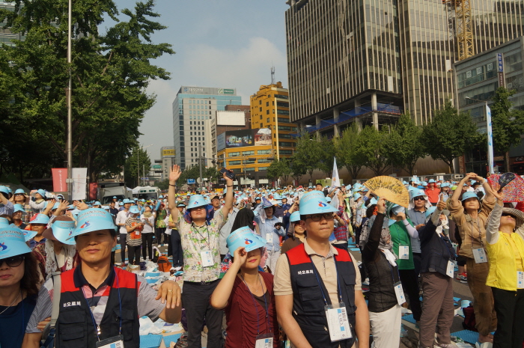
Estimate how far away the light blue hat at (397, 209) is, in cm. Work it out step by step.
Opposite edges: (389, 209), (405, 209)
Real size ~ 19.5 cm
Apparent size = 405 - 389 = 16 px
Focal length ~ 390 px
Depth = focal length * real size / apparent size = 390 * 19.5 / 16 = 475.3 cm
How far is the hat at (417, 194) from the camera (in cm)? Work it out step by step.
Opposite edges: (410, 197), (427, 196)
Real size ~ 21.9 cm
Apparent size = sqrt((427 - 410)**2 + (197 - 196)**2) = 17 px
Depth = focal length * real size / apparent size = 390 * 21.9 / 17 = 502.4 cm
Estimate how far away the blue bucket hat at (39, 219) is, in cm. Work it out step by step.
Opposite edges: (29, 221), (48, 222)
Real size ~ 18.8 cm
Apparent size = sqrt((48 - 29)**2 + (222 - 221)**2) = 19 px
Depth = focal length * real size / apparent size = 390 * 18.8 / 19 = 385.9 cm
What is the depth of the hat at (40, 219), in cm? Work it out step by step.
Opposite edges: (29, 221), (48, 222)
Real size ~ 18.8 cm
Apparent size = sqrt((48 - 29)**2 + (222 - 221)**2) = 19 px
Depth = focal length * real size / apparent size = 390 * 18.8 / 19 = 385.9 cm
